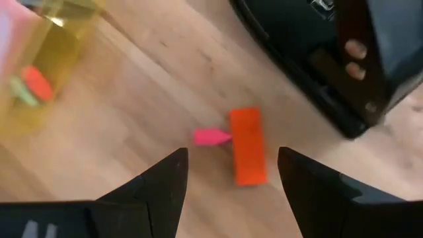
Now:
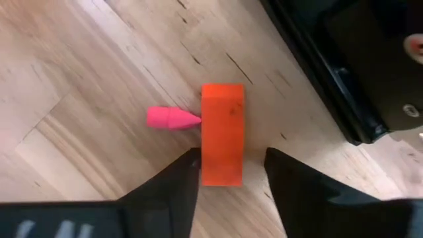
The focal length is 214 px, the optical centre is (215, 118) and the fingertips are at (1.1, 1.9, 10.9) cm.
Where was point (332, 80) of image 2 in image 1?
[321, 97]
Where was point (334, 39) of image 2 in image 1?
[316, 69]
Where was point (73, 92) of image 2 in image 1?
[138, 126]
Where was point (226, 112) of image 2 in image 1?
[249, 129]
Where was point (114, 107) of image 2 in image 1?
[168, 133]
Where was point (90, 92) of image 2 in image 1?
[150, 125]
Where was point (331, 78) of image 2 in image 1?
[320, 95]
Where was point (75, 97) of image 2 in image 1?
[140, 129]
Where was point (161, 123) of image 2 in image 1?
[204, 140]
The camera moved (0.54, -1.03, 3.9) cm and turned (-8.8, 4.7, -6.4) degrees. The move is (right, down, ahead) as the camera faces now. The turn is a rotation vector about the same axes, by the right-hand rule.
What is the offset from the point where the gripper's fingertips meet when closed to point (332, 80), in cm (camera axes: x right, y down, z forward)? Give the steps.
In image 1: (321, 97)
Lens distortion: small
Without the rotation = (321, 97) rotated by (8.8, -4.7, 6.4) degrees = (305, 75)
Disparity in x = 305 - 332 = -27 px
Pixels from centre = 305 - 215 = 90 px
Depth = (focal length * move right - pixels from centre * move ahead) / disparity = (214 * 0.54 - 90 * 3.9) / (-27) = (115.56 - 351) / (-27) = -235.44 / (-27) = 8.7 cm
Right of the camera = (x - centre x) * depth / focal length = (332 - 215) * 8.7 / 214 = 4.8 cm
Down from the camera = (y - centre y) * depth / focal length = (80 - 118) * 8.7 / 214 = -1.5 cm
From the fingertips = (right, down, depth) - fingertips = (4.8, -1.5, 8.7) - (1.1, 1.9, 10.9) = (3.7, -3.4, -2.2) cm
Would the fingertips close on that exact spot? no
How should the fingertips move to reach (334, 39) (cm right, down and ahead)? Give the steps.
In image 1: (316, 69)
Lens distortion: small
Without the rotation = (316, 69) rotated by (8.8, -4.7, 6.4) degrees = (306, 46)
Disparity in x = 306 - 334 = -28 px
Pixels from centre = 306 - 215 = 91 px
Depth = (focal length * move right - pixels from centre * move ahead) / disparity = (214 * 0.54 - 91 * 3.9) / (-28) = (115.56 - 354.9) / (-28) = -239.34 / (-28) = 8.5 cm
Right of the camera = (x - centre x) * depth / focal length = (334 - 215) * 8.5 / 214 = 4.7 cm
Down from the camera = (y - centre y) * depth / focal length = (39 - 118) * 8.5 / 214 = -3.1 cm
From the fingertips = (right, down, depth) - fingertips = (4.7, -3.1, 8.5) - (1.1, 1.9, 10.9) = (3.6, -5.0, -2.4) cm
Would the fingertips close on that exact spot? no
